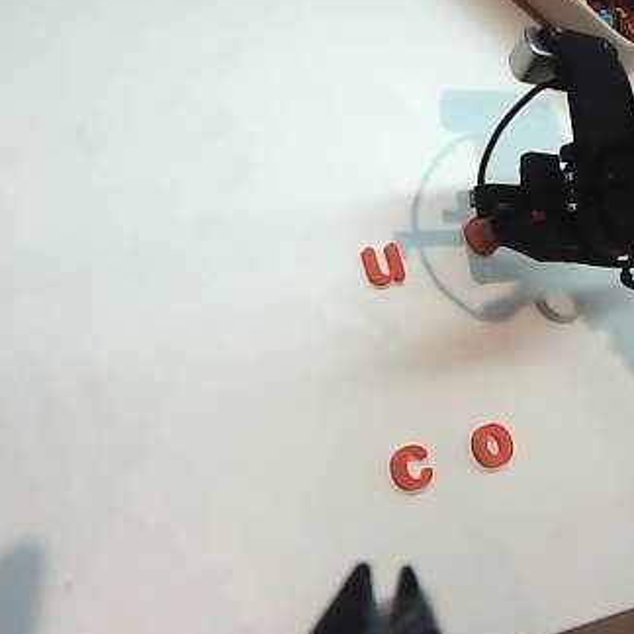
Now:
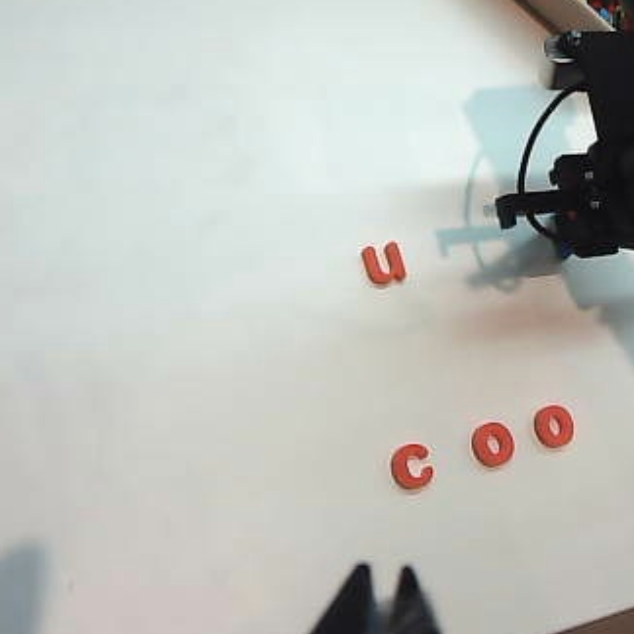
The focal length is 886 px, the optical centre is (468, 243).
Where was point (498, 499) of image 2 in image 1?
[497, 501]
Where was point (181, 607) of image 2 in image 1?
[179, 608]
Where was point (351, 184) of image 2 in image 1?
[350, 185]
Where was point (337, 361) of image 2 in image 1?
[336, 362]
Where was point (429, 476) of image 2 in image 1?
[428, 477]
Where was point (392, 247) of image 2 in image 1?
[391, 248]
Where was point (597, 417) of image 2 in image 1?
[597, 420]
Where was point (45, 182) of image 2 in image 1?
[45, 183]
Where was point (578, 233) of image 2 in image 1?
moved
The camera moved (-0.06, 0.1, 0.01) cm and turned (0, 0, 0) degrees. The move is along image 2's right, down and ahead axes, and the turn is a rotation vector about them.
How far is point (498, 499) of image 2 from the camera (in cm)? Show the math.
In image 1: (497, 501)
Lens distortion: small
With the camera's turn undone = (497, 501) rotated by (0, 0, 0) degrees = (497, 501)
Shift in y = 501 - 499 = 2 px, too small to triangulate
Estimated depth ≈ 49.9 cm
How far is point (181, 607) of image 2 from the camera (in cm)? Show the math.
In image 1: (179, 608)
Lens distortion: small
With the camera's turn undone = (179, 608) rotated by (0, 0, 0) degrees = (179, 608)
Shift in x = 179 - 181 = -2 px, too small to triangulate
Estimated depth ≈ 41.5 cm
